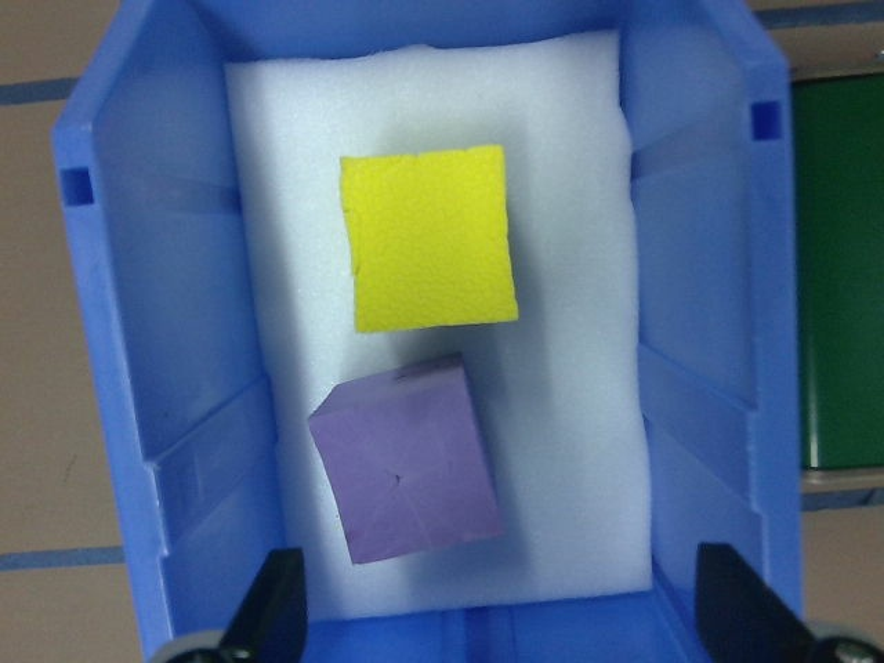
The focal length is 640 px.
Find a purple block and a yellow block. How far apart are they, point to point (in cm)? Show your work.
Purple block: pixel (406, 457), depth ≈ 23.5 cm
Yellow block: pixel (428, 239), depth ≈ 21.9 cm
Offset in the image plane ≈ 7.8 cm
Depth offset = 23.5 − 21.9 = 1.6 cm
Straight-line distance = √(offset in the image plane² + depth offset²) = √(7.8² + 1.6²) = 8.0 cm
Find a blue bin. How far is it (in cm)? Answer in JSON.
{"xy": [138, 346], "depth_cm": 19.5}
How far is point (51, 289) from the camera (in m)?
0.324
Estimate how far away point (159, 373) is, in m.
0.205
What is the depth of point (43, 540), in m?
0.346
